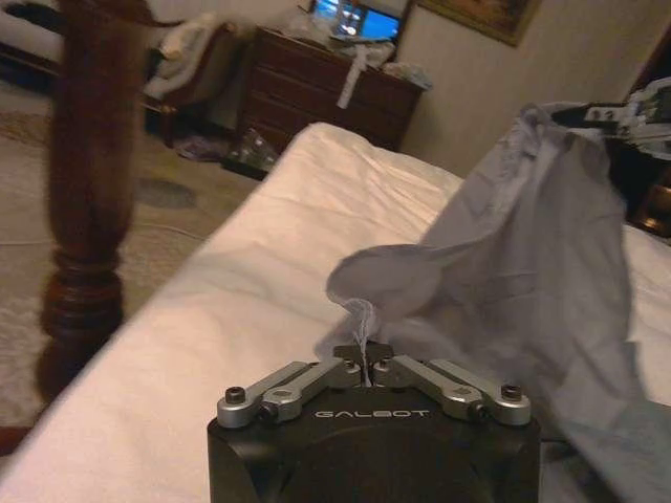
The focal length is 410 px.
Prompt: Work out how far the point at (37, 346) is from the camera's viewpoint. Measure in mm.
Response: Approximately 1023 mm.

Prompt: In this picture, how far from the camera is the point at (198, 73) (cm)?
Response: The depth is 257.8 cm.

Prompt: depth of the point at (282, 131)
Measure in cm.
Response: Estimated at 295.9 cm.

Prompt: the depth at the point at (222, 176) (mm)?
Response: Its depth is about 2602 mm.

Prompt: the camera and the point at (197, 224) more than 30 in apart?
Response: yes

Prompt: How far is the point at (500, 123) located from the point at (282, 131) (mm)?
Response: Roughly 1791 mm.

